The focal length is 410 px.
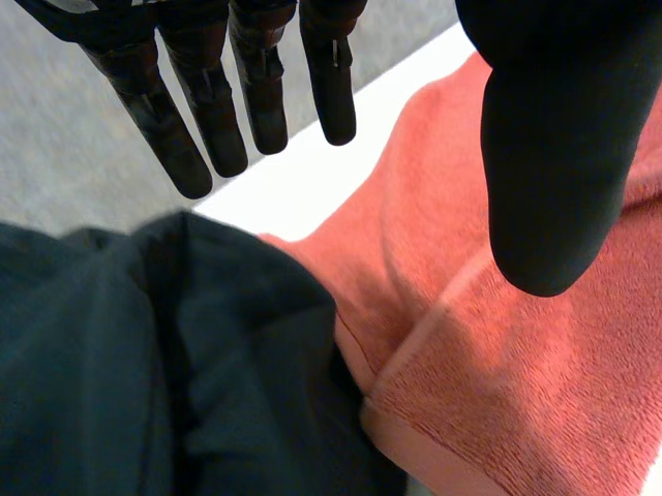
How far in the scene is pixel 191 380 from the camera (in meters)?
0.164

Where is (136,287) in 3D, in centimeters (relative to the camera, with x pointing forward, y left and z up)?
(16.9, 8.2, -1.5)

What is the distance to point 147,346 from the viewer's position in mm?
153

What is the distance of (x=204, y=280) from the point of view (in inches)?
7.96

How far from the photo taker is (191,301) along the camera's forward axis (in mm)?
194

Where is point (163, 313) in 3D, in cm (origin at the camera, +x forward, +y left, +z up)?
(18.7, 7.8, -2.9)

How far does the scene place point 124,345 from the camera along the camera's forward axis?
148 mm

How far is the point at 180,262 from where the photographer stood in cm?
20.3

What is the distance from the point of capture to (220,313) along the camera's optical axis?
0.184 meters

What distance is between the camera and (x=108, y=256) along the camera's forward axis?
17.4 cm
